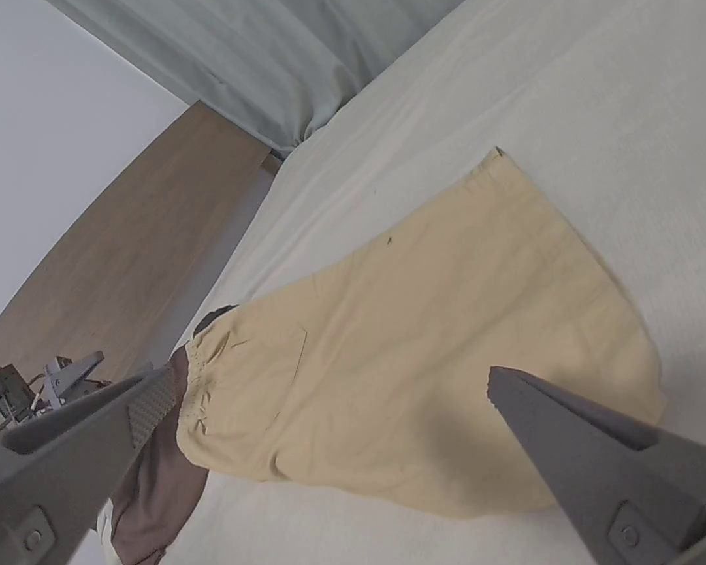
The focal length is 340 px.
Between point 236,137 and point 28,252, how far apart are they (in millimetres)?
898

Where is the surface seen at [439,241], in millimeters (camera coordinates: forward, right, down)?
(298, 78, -35)

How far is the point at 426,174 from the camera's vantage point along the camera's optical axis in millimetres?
384

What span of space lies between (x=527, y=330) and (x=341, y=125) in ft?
2.994

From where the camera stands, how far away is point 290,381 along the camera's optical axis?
31.8 cm

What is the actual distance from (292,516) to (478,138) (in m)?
0.400

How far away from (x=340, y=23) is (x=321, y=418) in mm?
1128

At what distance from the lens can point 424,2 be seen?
76.8 centimetres

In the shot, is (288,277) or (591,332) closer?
(591,332)

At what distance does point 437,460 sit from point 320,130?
118.6 centimetres

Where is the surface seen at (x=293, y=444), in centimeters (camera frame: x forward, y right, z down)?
(25.5, -4.4, 12.6)

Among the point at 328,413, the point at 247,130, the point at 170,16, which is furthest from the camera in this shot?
the point at 247,130

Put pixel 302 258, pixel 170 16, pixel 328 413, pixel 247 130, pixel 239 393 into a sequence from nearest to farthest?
pixel 328 413 < pixel 239 393 < pixel 302 258 < pixel 170 16 < pixel 247 130

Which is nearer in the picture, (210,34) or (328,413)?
(328,413)

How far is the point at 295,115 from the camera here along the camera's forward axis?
3.952 ft

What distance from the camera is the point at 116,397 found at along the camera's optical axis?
0.236 feet

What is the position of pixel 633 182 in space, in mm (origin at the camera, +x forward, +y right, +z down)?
(169, 175, -51)

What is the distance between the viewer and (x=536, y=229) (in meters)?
0.216

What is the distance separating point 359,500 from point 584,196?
0.830 feet

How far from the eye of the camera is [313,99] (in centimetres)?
113.8

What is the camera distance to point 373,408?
22.8cm

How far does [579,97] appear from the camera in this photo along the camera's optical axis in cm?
23.3

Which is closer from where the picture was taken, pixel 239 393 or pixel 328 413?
pixel 328 413
